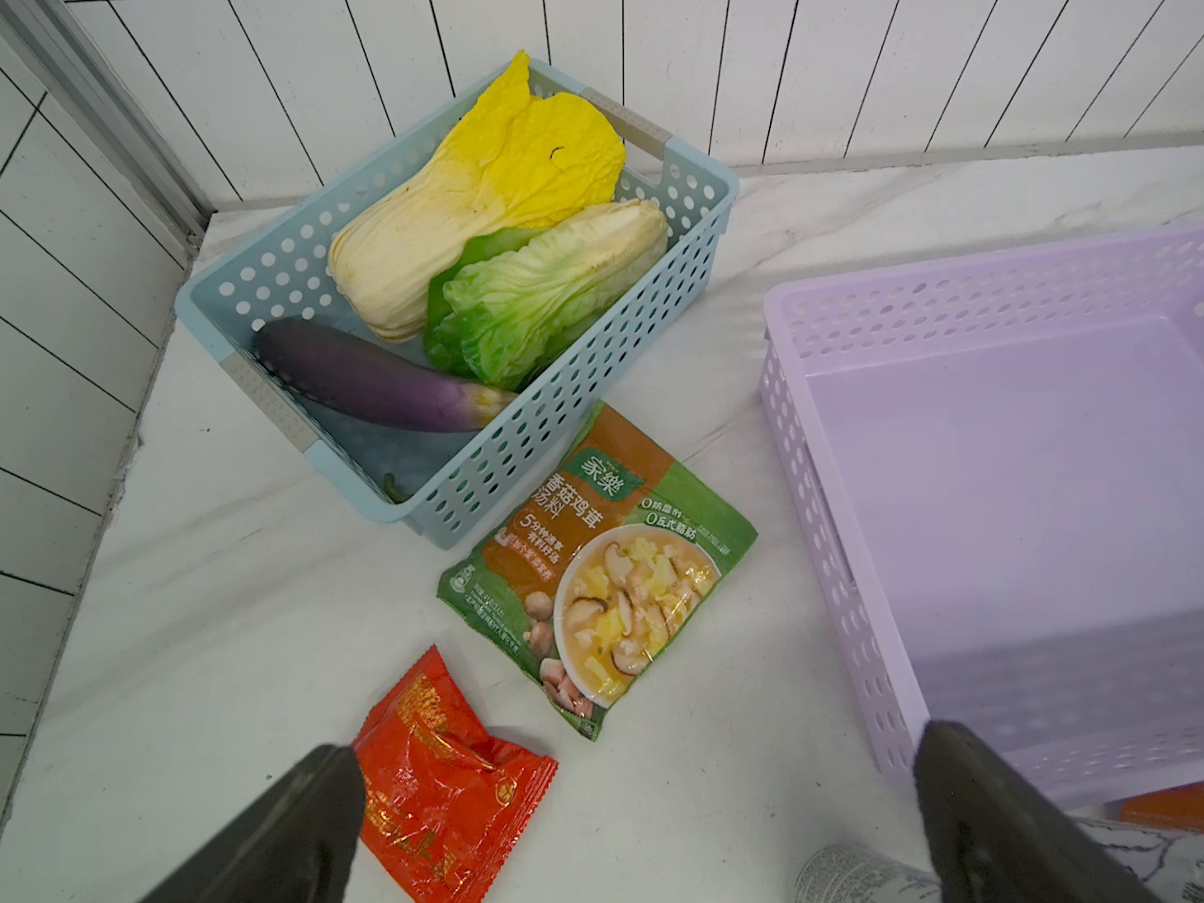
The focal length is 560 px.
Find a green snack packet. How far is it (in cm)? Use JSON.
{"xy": [582, 588], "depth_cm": 31.7}
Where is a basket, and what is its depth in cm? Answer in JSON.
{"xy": [1071, 430], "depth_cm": 36.5}
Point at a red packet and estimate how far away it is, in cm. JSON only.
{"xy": [455, 787], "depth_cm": 27.0}
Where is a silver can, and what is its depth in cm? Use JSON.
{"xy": [862, 897], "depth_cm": 19.9}
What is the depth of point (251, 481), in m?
0.36
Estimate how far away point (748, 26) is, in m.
0.41
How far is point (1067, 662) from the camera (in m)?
0.31
